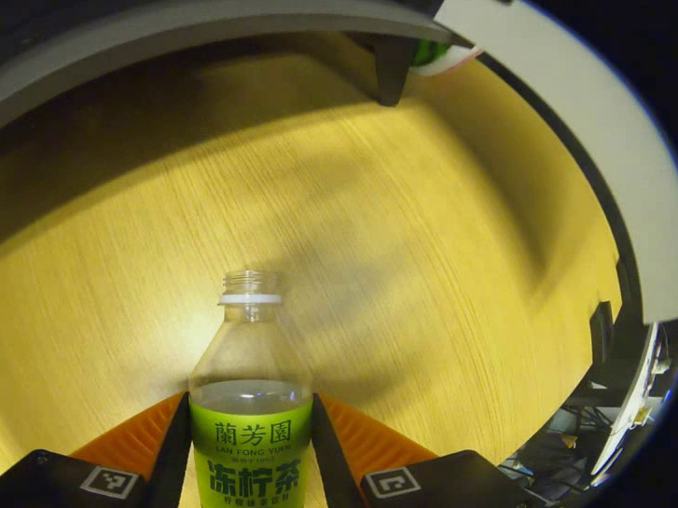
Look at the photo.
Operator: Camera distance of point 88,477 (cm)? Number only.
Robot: 3.2
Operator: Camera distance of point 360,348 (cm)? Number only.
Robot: 19.0
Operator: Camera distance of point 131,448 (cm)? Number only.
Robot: 5.9
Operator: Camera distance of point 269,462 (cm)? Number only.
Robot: 9.4
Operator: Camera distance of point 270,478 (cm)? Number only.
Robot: 9.2
